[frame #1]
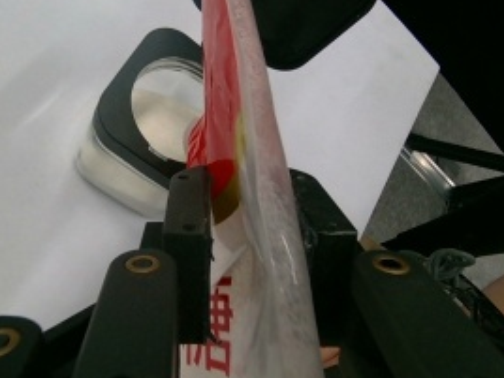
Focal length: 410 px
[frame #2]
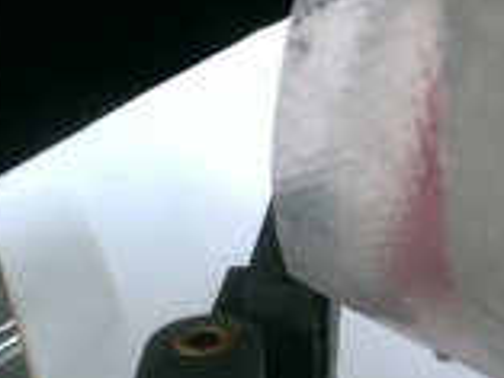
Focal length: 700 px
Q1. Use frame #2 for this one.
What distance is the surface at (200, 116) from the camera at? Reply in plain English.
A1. Relative to the camera, the surface at (200, 116) sits at a depth of 38 cm.

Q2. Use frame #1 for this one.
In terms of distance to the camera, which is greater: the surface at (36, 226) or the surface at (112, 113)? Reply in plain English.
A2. Of the surface at (36, 226) and the surface at (112, 113), the more remote from the camera is the surface at (36, 226).

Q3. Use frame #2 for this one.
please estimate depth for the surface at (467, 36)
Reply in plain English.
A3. From the lens, the surface at (467, 36) is about 5 cm away.

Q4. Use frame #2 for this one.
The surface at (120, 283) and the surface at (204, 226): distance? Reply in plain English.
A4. A straight line from the surface at (120, 283) to the surface at (204, 226) would be 4 cm long.

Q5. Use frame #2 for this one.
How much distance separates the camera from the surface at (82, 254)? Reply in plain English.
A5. The surface at (82, 254) lies at roughly 35 cm from the camera.

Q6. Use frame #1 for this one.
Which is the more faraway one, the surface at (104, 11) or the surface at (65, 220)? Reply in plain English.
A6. Given the surface at (104, 11) and the surface at (65, 220), the farther one from the lens is the surface at (104, 11).

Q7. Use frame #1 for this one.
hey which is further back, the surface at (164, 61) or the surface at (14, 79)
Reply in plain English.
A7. Comparing the surface at (164, 61) with the surface at (14, 79), the object at greater depth is the surface at (14, 79).

